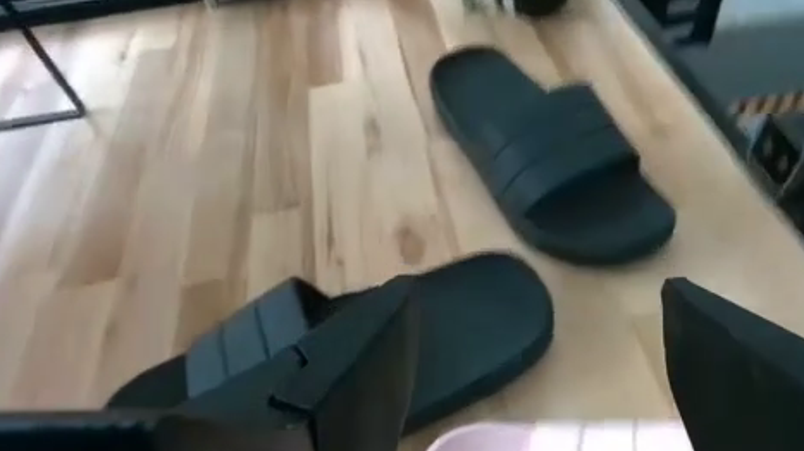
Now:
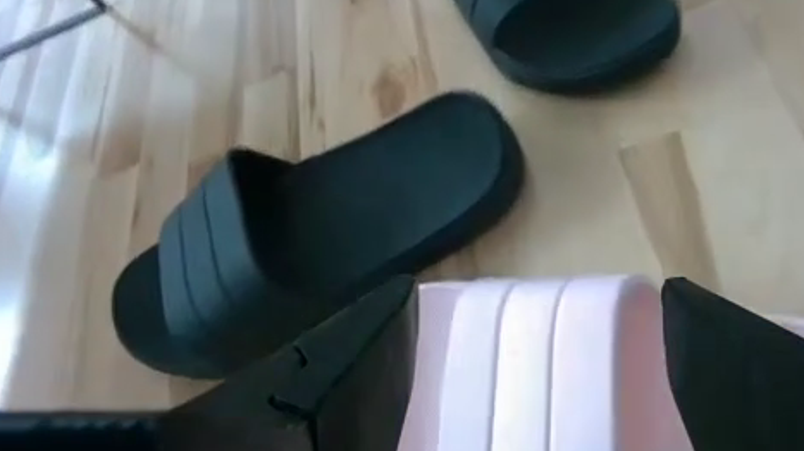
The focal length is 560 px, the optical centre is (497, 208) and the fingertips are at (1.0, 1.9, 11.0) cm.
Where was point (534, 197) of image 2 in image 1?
[557, 351]
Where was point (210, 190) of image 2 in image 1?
[264, 316]
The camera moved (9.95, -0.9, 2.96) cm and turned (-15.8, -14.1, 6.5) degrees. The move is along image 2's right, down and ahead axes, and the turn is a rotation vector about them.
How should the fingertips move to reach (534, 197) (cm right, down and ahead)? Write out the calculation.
Same point in image 1: (557, 351)
Lens distortion: small
Without the rotation = (557, 351) rotated by (15.8, 14.1, -6.5) degrees = (707, 181)
Shift in x = 707 - 534 = 173 px
Pixels from centre = 707 - 497 = 210 px
Depth = (focal length * move right - pixels from centre * move ahead) / shift = (560 * 9.95 - 210 * 2.96) / 173 = (5572 - 621.6) / 173 = 4950.4 / 173 = 28.6 cm
Right of the camera = (x - centre x) * depth / focal length = (534 - 497) * 28.6 / 560 = 1.9 cm
Down from the camera = (y - centre y) * depth / focal length = (197 - 208) * 28.6 / 560 = -0.6 cm
Offset = (right, down, depth) - fingertips = (1.9, -0.6, 28.6) - (1.0, 1.9, 11.0) = (0.9, -2.5, 17.6) cm
Would the fingertips close on that exact spot? no
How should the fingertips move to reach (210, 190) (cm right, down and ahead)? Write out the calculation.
Same point in image 1: (264, 316)
Lens distortion: small
Without the rotation = (264, 316) rotated by (15.8, 14.1, -6.5) degrees = (421, 174)
Shift in x = 421 - 210 = 211 px
Pixels from centre = 421 - 497 = -76 px
Depth = (focal length * move right - pixels from centre * move ahead) / shift = (560 * 9.95 - (-76) * 2.96) / 211 = (5572 - (-224.96)) / 211 = 5796.96 / 211 = 27.5 cm
Right of the camera = (x - centre x) * depth / focal length = (210 - 497) * 27.5 / 560 = -14.1 cm
Down from the camera = (y - centre y) * depth / focal length = (190 - 208) * 27.5 / 560 = -0.9 cm
Offset = (right, down, depth) - fingertips = (-14.1, -0.9, 27.5) - (1.0, 1.9, 11.0) = (-15.1, -2.8, 16.5) cm
Would the fingertips close on that exact spot? no
